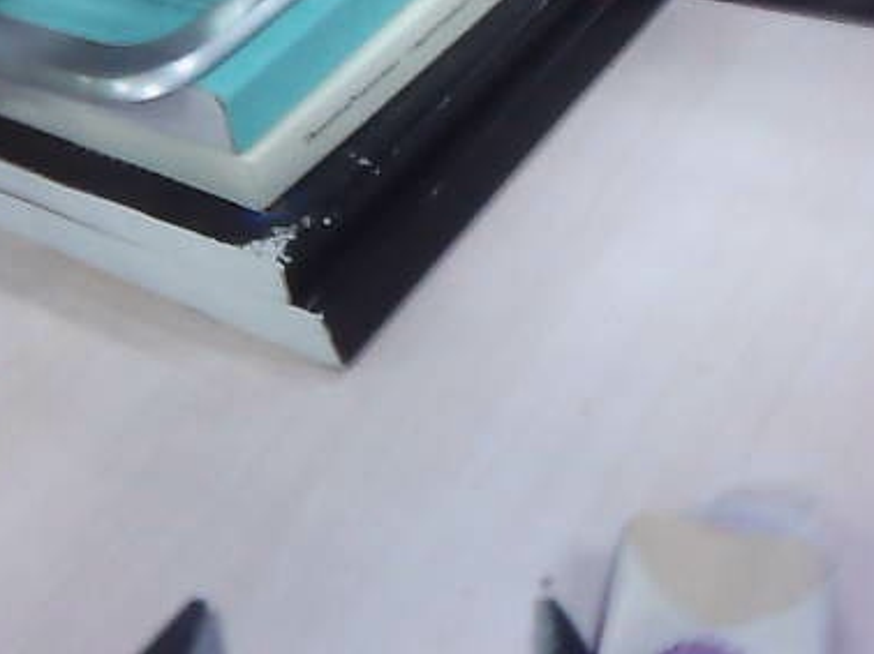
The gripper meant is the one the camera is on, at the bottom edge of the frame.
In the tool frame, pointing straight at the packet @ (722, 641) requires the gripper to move down.
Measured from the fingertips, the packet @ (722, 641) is 179 millimetres away.
